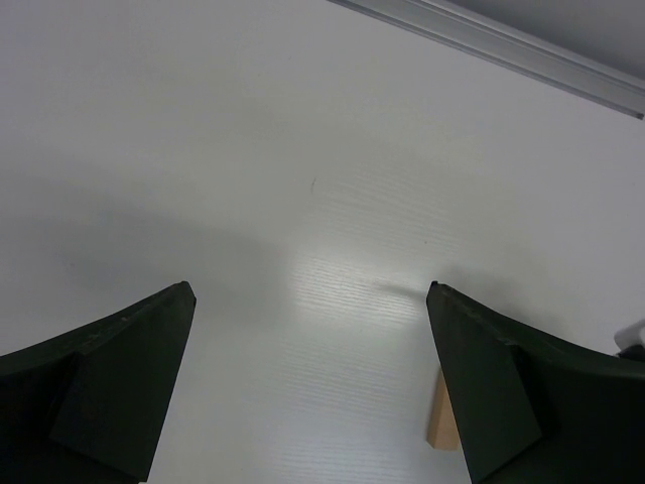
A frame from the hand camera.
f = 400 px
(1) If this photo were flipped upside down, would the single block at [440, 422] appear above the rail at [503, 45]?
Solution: yes
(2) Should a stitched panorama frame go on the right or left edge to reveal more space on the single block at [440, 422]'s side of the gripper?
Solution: right
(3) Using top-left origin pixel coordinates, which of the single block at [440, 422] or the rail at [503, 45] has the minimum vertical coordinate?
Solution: the rail
